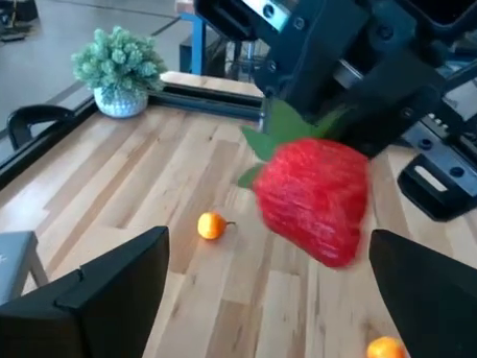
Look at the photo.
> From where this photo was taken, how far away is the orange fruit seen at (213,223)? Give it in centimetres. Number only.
40.1
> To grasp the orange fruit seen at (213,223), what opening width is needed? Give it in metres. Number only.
0.034
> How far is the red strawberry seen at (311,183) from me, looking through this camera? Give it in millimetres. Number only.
80
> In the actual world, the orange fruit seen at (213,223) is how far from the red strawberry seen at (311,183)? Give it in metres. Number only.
0.328
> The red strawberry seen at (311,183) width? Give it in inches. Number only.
1.1
